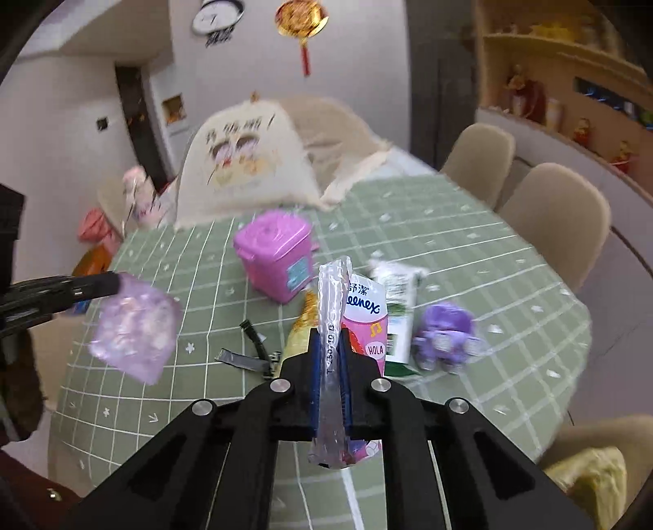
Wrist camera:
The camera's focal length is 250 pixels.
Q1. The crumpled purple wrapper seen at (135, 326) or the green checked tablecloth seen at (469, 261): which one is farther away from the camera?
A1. green checked tablecloth

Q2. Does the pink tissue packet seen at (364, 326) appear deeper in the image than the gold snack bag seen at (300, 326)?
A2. Nope.

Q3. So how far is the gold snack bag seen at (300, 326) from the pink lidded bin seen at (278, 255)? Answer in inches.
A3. 3.2

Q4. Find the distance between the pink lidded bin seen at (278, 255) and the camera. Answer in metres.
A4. 0.275

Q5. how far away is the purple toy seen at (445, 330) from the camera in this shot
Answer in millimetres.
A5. 224

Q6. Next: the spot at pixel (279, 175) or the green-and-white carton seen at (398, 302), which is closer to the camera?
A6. green-and-white carton seen at (398, 302)

